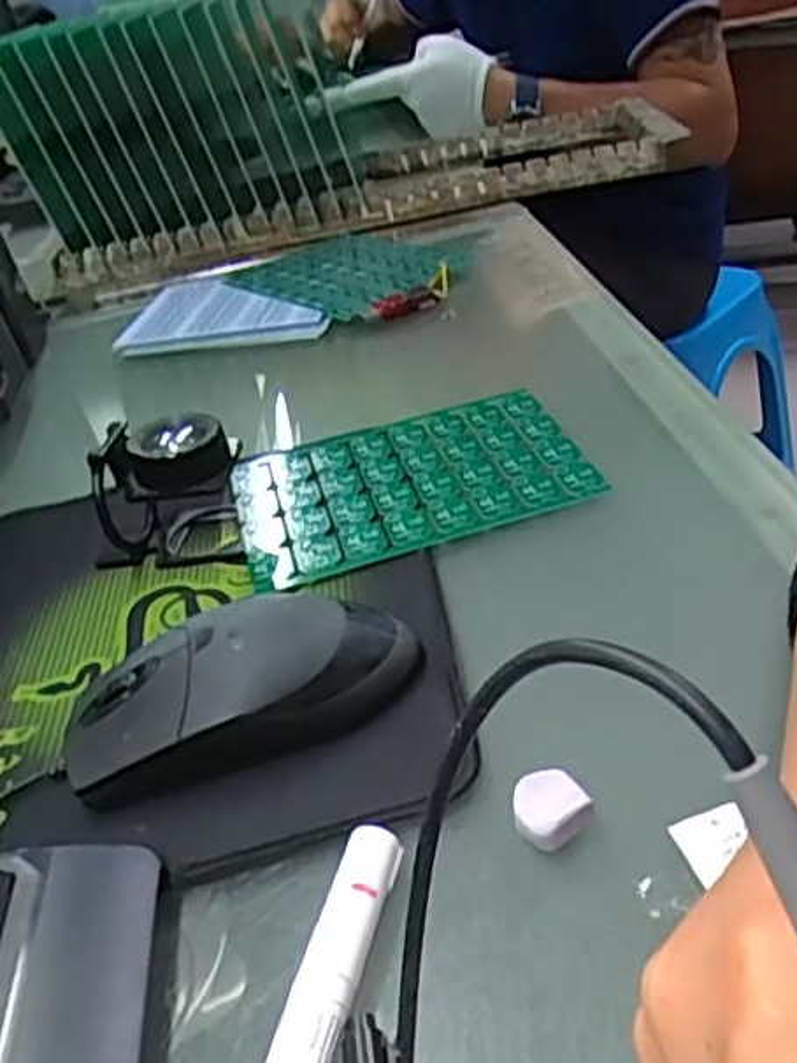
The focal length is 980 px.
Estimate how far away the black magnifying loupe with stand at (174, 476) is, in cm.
41.8
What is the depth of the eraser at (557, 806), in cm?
27.6
